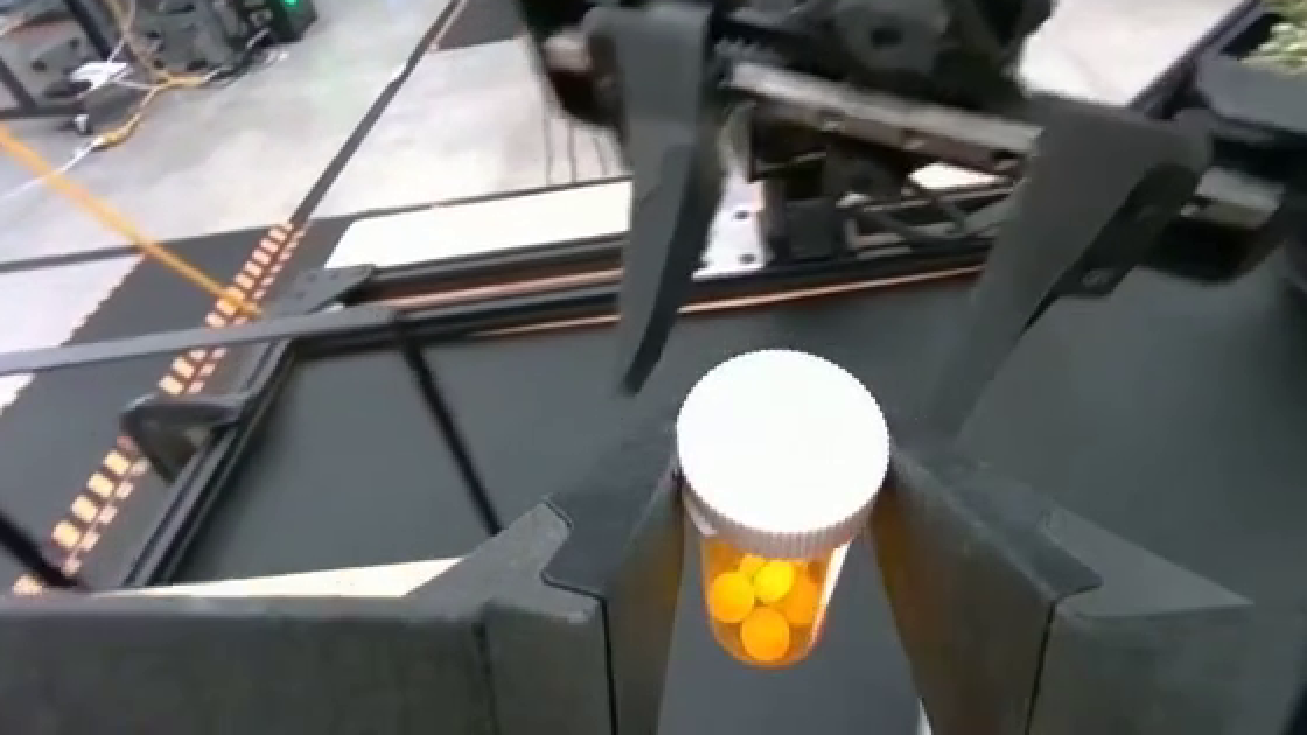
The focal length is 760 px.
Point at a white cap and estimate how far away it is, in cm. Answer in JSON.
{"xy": [780, 423], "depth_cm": 9.4}
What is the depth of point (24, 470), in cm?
175.9
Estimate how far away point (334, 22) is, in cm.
427.1
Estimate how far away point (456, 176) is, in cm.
263.1
